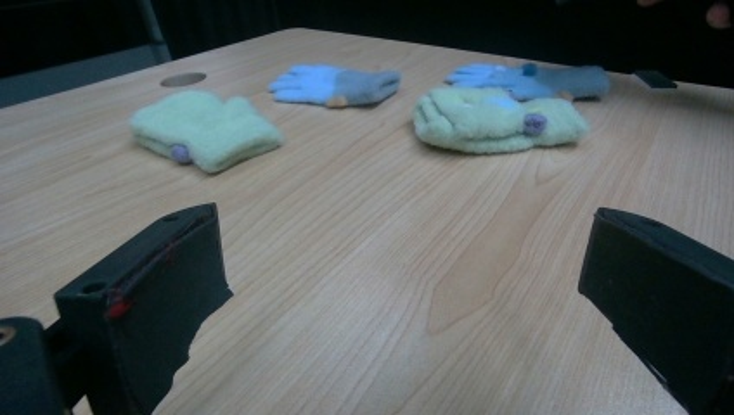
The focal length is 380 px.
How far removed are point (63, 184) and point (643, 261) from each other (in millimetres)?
315

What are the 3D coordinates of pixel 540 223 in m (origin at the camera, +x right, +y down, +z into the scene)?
(0.091, 0.008, 0.197)

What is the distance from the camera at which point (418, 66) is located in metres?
0.417

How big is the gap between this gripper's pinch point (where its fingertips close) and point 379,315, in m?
0.056

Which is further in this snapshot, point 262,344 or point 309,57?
point 309,57

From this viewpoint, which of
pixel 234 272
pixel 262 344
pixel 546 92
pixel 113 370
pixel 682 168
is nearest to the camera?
pixel 113 370

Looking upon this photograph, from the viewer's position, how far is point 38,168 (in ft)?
0.887

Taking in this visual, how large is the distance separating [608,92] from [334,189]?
0.280 metres

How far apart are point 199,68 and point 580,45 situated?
17.73 inches

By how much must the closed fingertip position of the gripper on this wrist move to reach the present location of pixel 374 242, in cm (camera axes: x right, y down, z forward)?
(-0.6, 1.0, 7.7)

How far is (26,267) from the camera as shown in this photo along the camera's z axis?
18.7 cm

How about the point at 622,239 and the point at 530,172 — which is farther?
the point at 530,172

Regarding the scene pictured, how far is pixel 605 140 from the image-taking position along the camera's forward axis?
26.6 cm

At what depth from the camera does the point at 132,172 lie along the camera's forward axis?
0.260 metres

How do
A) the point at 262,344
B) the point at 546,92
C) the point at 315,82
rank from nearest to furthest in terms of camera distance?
the point at 262,344
the point at 546,92
the point at 315,82

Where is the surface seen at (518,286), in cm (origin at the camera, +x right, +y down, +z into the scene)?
(6.6, 3.4, 16.5)

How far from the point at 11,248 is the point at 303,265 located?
0.531 ft

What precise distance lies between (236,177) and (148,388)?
196 millimetres

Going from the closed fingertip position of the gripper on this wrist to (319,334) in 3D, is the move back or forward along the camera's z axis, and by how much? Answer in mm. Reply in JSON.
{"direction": "forward", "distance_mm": 36}

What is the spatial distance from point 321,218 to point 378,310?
0.069 metres

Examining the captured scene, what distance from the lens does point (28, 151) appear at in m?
0.293

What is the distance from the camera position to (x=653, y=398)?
12.4cm

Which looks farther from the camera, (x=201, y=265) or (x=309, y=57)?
(x=309, y=57)

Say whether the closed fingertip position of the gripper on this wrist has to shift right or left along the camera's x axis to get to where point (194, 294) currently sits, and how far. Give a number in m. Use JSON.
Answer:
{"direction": "left", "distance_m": 0.046}

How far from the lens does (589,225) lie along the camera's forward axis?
19.4 centimetres

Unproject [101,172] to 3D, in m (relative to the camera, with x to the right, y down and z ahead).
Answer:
(-0.186, -0.025, 0.262)

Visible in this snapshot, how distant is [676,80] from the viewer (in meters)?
0.382
